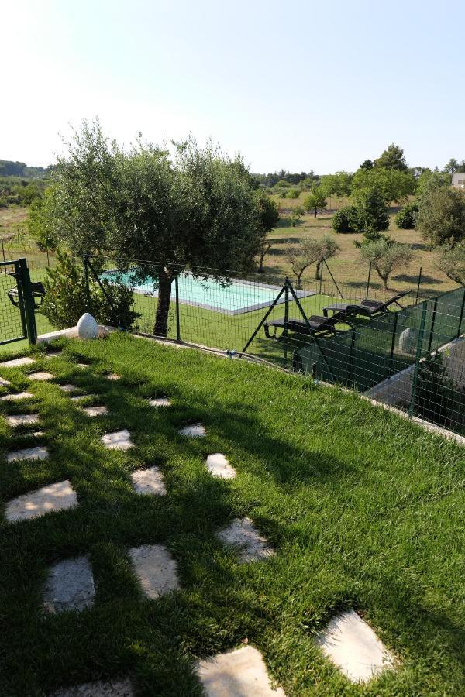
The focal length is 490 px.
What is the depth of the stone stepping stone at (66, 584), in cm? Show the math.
Opposite edges: (68, 559), (68, 611)
Real size ~ 27.5 cm
Apparent size = 611 - 559 = 52 px
Depth = focal length * real size / apparent size = 490 * 27.5 / 52 = 259.1 cm
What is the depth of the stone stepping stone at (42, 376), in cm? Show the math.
Opposite edges: (27, 376), (54, 376)
Real size ~ 31.4 cm
Apparent size = 54 - 27 = 27 px
Depth = focal length * real size / apparent size = 490 * 31.4 / 27 = 569.9 cm
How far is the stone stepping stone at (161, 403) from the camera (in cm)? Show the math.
Opposite edges: (149, 403), (170, 402)
Real size ~ 22.2 cm
Apparent size = sqrt((170 - 149)**2 + (403 - 402)**2) = 21 px
Depth = focal length * real size / apparent size = 490 * 22.2 / 21 = 518.0 cm
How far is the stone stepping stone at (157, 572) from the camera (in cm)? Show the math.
Opposite edges: (144, 545), (163, 595)
Real size ~ 29.7 cm
Apparent size = sqrt((163 - 144)**2 + (595 - 545)**2) = 53 px
Depth = focal length * real size / apparent size = 490 * 29.7 / 53 = 274.6 cm
